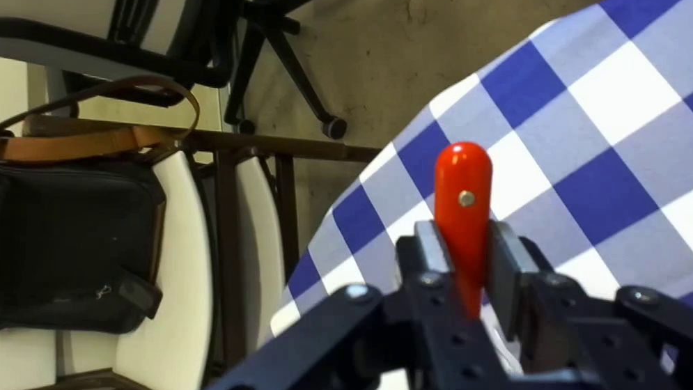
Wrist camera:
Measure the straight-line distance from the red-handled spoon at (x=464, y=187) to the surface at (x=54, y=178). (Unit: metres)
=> roughly 0.807 m
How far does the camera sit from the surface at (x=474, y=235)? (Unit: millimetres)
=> roughly 163 mm
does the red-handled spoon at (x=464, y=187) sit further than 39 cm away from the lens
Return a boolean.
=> false
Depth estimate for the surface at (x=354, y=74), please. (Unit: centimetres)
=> roughly 143.6 cm
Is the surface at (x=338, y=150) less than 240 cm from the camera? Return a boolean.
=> true
